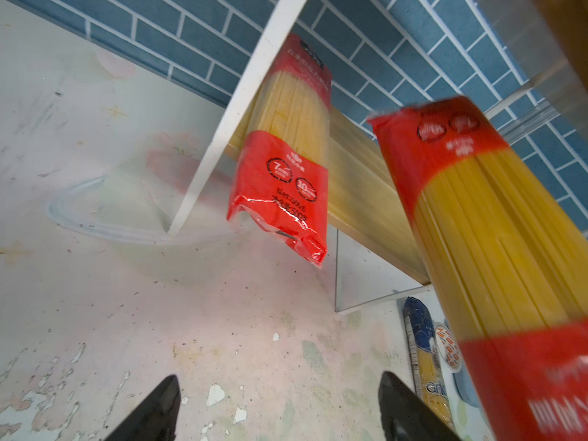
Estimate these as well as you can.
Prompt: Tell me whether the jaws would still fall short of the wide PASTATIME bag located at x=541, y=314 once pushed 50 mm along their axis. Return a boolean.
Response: false

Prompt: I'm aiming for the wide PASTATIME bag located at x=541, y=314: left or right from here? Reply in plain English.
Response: With respect to the fingers, the wide PASTATIME bag located at x=541, y=314 is located on the right.

